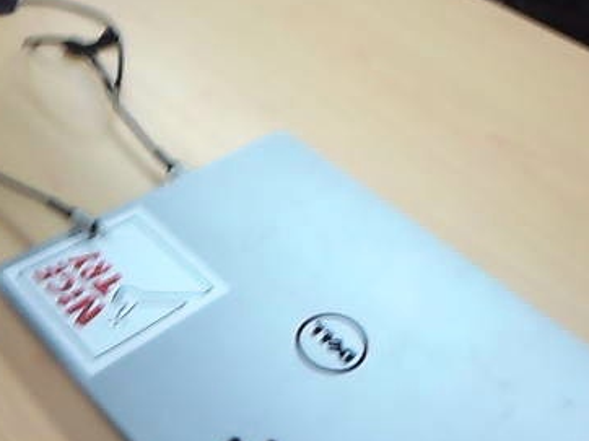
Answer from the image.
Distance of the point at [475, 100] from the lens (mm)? 653 mm.
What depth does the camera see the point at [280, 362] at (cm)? 39.7 cm.
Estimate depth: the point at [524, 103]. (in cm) 65.8 cm.
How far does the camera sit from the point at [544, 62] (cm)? 71.7 cm.
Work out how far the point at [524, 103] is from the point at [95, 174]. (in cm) 38.0 cm.
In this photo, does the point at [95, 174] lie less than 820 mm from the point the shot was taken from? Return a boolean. True
